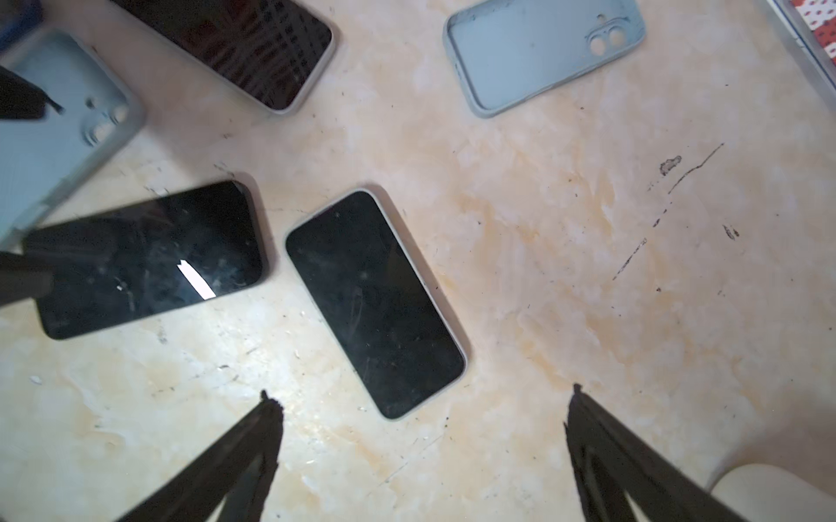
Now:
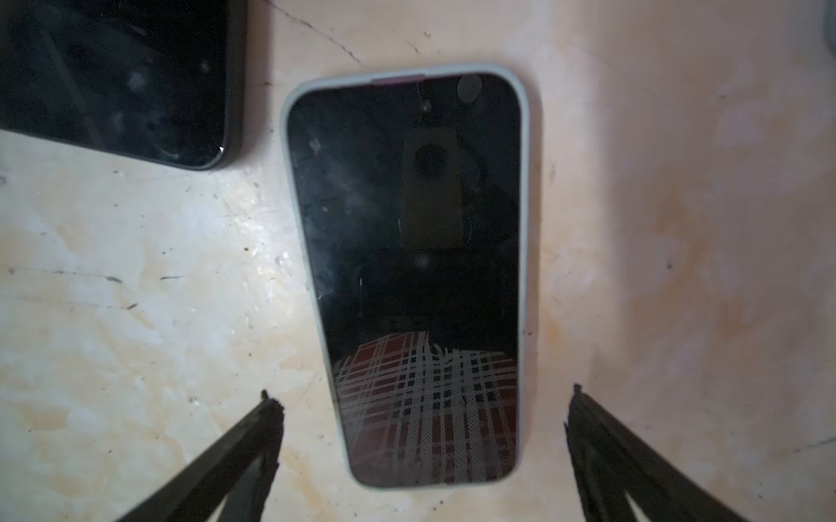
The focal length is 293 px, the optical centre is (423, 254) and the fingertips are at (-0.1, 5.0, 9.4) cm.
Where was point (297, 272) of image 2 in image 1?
[313, 315]
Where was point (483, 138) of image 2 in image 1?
[366, 216]
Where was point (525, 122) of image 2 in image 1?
[378, 202]
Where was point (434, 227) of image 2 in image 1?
[361, 258]
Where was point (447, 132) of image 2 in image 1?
[349, 220]
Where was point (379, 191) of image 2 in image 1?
[333, 255]
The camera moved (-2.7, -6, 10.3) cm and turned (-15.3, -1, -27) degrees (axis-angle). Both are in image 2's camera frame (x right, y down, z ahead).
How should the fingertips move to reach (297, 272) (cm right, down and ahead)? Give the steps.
In image 1: (313, 315)
Lens distortion: small
With the camera's turn undone = (313, 315) rotated by (15.3, 1, 27) degrees = (321, 184)
Disparity in y = 184 - 272 = -88 px
Pixels from centre = 184 - 254 = -70 px
Depth = (focal length * move down - pixels from centre * move ahead) / disparity = (293 * (-6) - (-70) * 10.3) / (-88) = (-1758 - (-721)) / (-88) = -1037 / (-88) = 11.8 cm
Right of the camera = (x - centre x) * depth / focal length = (297 - 423) * 11.8 / 293 = -5.1 cm
Down from the camera = (y - centre y) * depth / focal length = (272 - 254) * 11.8 / 293 = 0.7 cm
From the fingertips = (right, down, depth) - fingertips = (-5.1, 0.7, 11.8) - (-0.1, 5.0, 9.4) = (-5.0, -4.3, 2.4) cm
Would closing now pinch that exact spot? no
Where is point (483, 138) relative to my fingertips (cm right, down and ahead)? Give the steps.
In image 1: (366, 216)
Lens distortion: small
With the camera's turn undone = (366, 216) rotated by (15.3, 1, 27) degrees = (411, 111)
Disparity in x = 411 - 483 = -72 px
Pixels from centre = 411 - 423 = -12 px
Depth = (focal length * move right - pixels from centre * move ahead) / disparity = (293 * (-2.7) - (-12) * 10.3) / (-72) = (-791.1 - (-123.6)) / (-72) = -667.5 / (-72) = 9.3 cm
Right of the camera ~ 1.9 cm
Down from the camera ~ -3.4 cm
From the fingertips = (right, down, depth) - fingertips = (1.9, -3.4, 9.3) - (-0.1, 5.0, 9.4) = (2.0, -8.4, -0.1) cm
Would closing now pinch that exact spot? no
